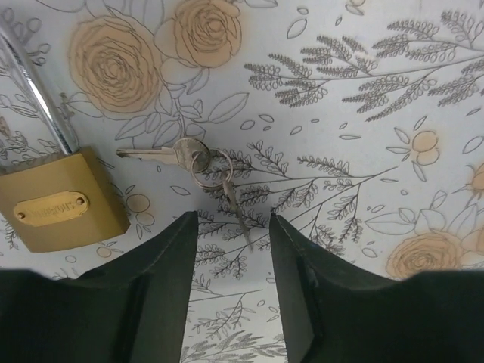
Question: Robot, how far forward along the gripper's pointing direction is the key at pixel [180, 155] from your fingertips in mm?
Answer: 17 mm

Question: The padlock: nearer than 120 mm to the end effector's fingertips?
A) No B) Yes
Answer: B

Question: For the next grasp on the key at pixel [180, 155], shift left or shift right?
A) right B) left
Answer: B

